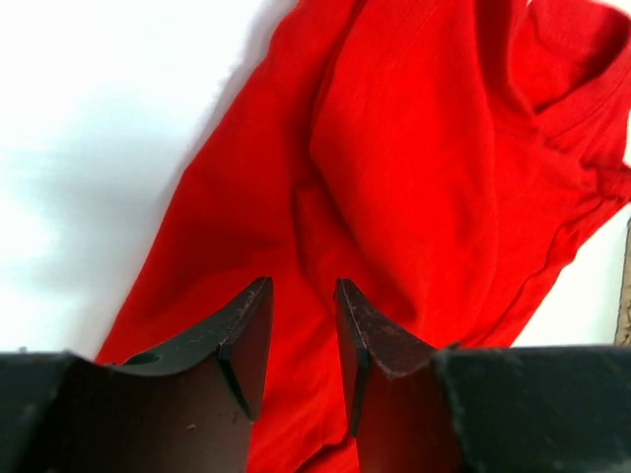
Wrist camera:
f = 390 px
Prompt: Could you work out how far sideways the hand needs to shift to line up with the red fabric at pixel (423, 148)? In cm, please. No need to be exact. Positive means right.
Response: +5

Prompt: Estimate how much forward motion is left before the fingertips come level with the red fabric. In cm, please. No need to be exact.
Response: 6

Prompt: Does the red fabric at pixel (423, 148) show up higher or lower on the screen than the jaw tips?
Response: higher

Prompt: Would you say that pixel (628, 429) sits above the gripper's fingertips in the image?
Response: no

